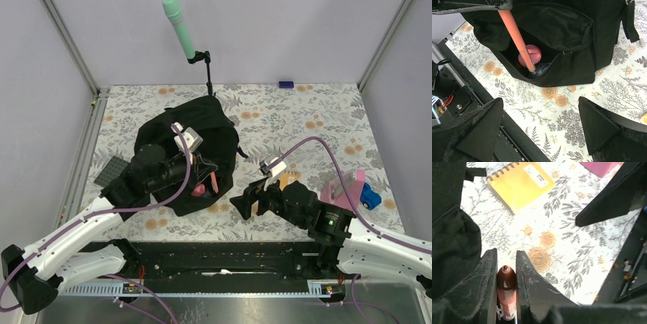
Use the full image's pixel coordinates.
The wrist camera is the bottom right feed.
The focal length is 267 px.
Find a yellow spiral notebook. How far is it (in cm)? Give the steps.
Location: (520, 183)
Opposite edges: (508, 164), (533, 200)
Span in pixels = √((533 - 508)² + (200 - 164)²) = 44 px
Actual span ≈ 8.3 cm
Distance from the camera = focal length · actual span / span in pixels = 267 · 8.3 / 44 = 50.4 cm
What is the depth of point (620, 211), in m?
0.246
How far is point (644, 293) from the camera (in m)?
0.180
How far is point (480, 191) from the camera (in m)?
0.470
